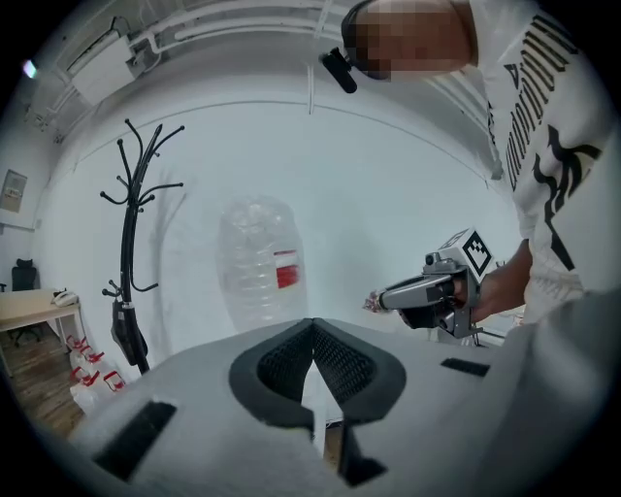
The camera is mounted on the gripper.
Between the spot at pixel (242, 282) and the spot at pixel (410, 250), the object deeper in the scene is the spot at pixel (410, 250).
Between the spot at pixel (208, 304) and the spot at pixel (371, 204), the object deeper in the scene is the spot at pixel (371, 204).
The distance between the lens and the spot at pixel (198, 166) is sixty centimetres.
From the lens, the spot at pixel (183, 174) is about fifty-nine centimetres away.
